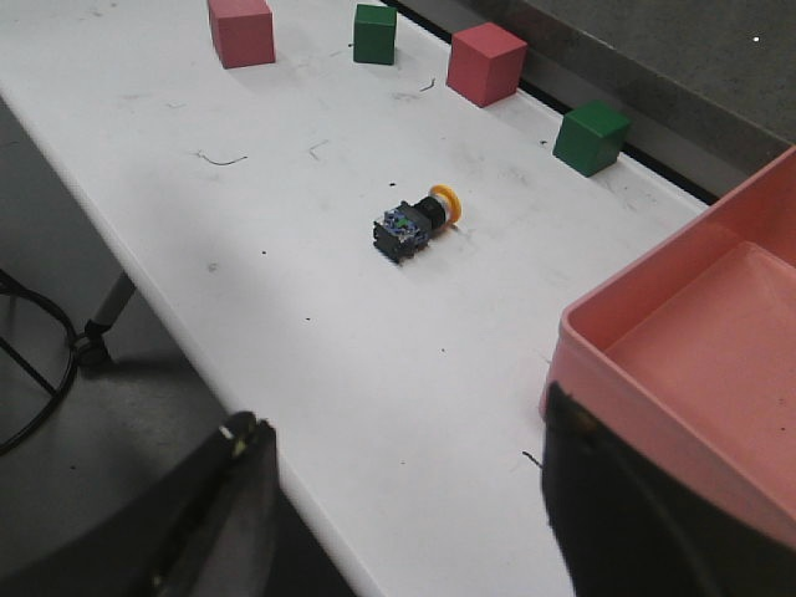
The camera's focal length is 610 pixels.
**Estimate how far the green cube at x=592, y=133 lies from the pink bin at x=675, y=353 in the physical scene. Use a full sentence.**
The pink bin at x=675, y=353 and the green cube at x=592, y=133 are 23.2cm apart.

**Check whether the width of the green cube at x=592, y=133 is under 3cm.**
no

**In terms of distance to the camera, which is greater: the pink bin at x=675, y=353 or the green cube at x=592, y=133? Use a full sentence.**
When the pink bin at x=675, y=353 and the green cube at x=592, y=133 are compared by camera distance, the farther is the green cube.

**camera to the red cube at x=488, y=56 distance pls
Use a full sentence.**
Relative to the camera, the red cube at x=488, y=56 sits at a depth of 65.1cm.

